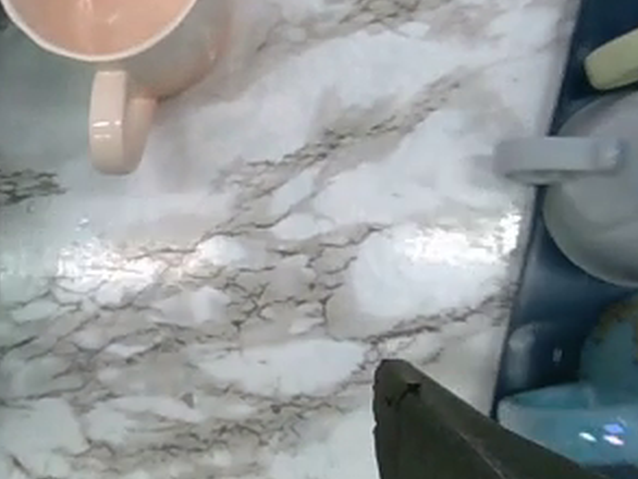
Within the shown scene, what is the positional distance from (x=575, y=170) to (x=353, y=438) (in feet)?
0.50

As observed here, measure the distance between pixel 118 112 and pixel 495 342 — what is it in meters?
0.20

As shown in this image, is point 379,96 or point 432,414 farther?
point 379,96

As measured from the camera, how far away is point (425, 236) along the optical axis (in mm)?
404

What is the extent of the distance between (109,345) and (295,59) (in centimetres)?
16.2

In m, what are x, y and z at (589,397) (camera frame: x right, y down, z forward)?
(0.098, 0.058, 0.327)

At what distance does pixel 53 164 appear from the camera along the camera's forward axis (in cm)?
40.9

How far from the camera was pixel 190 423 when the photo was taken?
400 millimetres

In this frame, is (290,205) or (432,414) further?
(290,205)

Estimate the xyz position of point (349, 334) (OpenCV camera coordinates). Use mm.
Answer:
(13, 44, 402)

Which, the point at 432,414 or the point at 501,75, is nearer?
the point at 432,414

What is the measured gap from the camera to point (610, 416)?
0.30 m

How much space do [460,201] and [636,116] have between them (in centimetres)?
9.2

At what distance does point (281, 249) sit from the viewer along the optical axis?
15.93 inches

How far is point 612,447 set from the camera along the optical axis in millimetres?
304

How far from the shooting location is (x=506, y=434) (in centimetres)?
10.9

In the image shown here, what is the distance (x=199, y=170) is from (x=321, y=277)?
7.7 cm

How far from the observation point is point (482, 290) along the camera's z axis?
1.318 feet

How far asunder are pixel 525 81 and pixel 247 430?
205mm

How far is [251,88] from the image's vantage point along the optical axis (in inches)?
16.11

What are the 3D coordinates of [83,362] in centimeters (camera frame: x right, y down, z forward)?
(-11.4, 6.0, 40.3)
